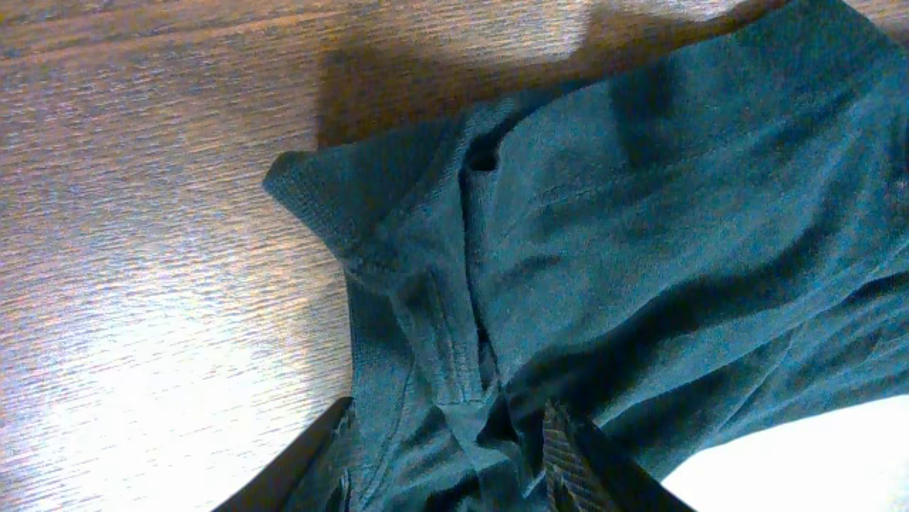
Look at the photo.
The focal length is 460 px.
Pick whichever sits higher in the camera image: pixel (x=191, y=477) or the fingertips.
The fingertips
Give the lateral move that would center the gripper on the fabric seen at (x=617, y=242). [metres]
Right by 0.050 metres
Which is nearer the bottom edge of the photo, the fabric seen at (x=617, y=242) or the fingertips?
The fingertips
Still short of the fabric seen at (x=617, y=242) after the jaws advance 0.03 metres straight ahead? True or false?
True
